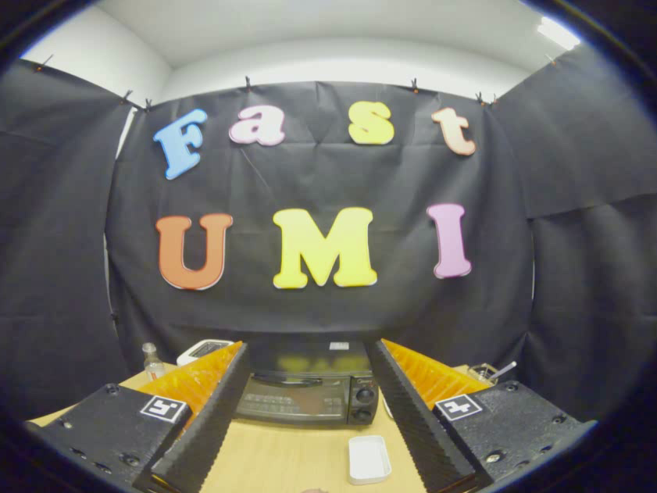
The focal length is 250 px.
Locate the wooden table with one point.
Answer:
(275, 469)

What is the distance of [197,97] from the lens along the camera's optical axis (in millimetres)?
880

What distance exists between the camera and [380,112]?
93.0cm

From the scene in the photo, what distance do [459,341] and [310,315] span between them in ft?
1.887

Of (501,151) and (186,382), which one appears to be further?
(501,151)

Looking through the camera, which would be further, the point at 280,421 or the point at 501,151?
the point at 501,151

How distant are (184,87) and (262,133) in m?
0.780

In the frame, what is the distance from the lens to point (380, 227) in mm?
858

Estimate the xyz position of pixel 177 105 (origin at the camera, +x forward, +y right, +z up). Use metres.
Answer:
(0.860, -0.716, 0.791)

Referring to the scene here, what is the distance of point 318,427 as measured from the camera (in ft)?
1.457

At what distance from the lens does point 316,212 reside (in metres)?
0.860

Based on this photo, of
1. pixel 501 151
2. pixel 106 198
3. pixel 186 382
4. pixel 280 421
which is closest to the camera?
pixel 186 382

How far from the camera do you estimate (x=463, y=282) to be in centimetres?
81.9

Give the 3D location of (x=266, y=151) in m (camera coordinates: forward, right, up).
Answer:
(0.870, -0.229, 0.411)

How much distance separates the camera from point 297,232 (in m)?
0.842

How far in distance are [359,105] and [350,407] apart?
1.196m

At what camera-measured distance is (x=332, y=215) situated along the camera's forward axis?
0.860m

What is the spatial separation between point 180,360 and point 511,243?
4.116 feet
